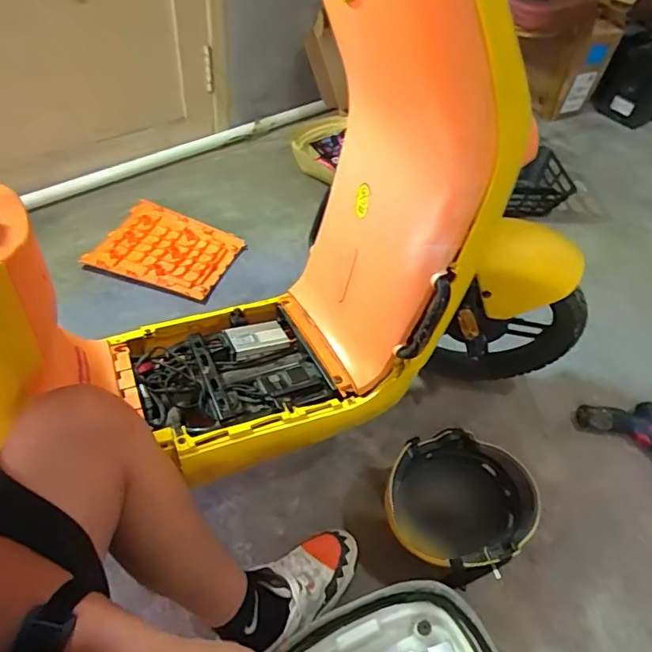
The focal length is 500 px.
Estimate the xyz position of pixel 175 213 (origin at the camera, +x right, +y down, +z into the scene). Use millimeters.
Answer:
(-399, -298, 1320)

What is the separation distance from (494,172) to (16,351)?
570mm

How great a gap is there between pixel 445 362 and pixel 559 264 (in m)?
0.354

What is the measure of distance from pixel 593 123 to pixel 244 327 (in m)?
1.712

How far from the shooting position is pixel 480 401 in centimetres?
108.3

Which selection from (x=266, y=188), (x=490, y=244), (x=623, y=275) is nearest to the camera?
(x=490, y=244)

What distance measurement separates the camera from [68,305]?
1169 mm

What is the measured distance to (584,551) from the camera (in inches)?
35.82

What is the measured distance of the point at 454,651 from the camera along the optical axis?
2.388 feet

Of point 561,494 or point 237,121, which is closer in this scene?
point 561,494

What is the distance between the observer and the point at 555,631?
2.687 feet

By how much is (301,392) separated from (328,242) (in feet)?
0.902

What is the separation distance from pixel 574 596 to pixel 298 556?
1.603 ft

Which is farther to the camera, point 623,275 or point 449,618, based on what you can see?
point 623,275

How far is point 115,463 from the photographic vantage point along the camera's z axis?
0.532m

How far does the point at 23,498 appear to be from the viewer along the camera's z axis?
49.7cm

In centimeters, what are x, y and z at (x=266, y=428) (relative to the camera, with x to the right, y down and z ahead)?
(-8.5, 14.6, 71.2)

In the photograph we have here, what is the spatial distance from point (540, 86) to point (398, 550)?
1.741 m

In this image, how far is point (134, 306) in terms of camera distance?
46.03 inches

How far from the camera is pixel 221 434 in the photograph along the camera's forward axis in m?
0.693

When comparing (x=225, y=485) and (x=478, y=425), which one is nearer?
(x=225, y=485)

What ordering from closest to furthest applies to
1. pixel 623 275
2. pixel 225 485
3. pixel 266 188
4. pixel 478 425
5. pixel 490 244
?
1. pixel 490 244
2. pixel 225 485
3. pixel 478 425
4. pixel 623 275
5. pixel 266 188

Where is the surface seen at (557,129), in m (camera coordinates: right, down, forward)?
(0.838, -0.712, 1.807)
